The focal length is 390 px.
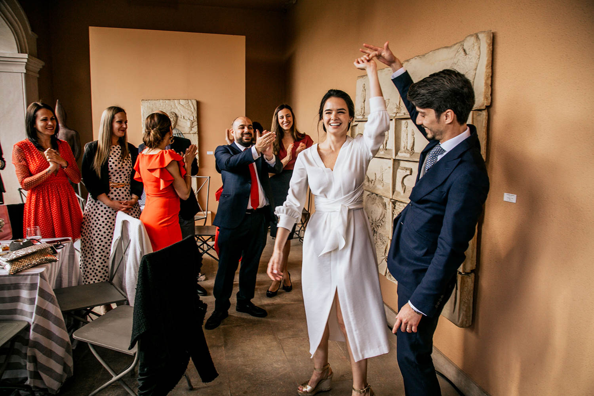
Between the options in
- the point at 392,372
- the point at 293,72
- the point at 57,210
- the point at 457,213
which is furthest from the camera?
the point at 293,72

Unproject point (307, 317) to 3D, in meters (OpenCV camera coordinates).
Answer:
(0.06, 0.68, 2.20)

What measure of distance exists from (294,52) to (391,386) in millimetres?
6091

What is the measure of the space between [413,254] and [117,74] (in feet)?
20.6

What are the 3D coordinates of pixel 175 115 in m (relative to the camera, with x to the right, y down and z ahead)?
(-2.08, -1.40, 6.61)

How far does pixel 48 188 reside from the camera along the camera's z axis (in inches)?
122

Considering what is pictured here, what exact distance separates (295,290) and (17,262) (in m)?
2.49

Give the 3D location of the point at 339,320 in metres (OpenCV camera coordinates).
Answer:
(0.24, 0.70, 2.20)

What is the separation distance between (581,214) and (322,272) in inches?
47.5

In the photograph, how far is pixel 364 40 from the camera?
12.4 ft

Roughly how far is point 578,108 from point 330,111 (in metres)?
1.10

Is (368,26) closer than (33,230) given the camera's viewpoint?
No

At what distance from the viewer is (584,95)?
156 cm

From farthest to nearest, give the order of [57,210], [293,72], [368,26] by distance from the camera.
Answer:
1. [293,72]
2. [368,26]
3. [57,210]

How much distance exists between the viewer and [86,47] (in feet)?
23.9

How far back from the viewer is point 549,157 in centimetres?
173

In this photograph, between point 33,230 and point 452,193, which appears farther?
point 33,230

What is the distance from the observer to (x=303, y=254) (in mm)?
2158

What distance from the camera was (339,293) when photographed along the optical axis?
2066 mm

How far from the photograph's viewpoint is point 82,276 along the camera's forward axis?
3150 mm

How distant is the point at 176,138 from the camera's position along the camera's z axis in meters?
3.91

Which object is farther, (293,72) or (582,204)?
(293,72)

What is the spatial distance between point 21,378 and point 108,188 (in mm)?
1447
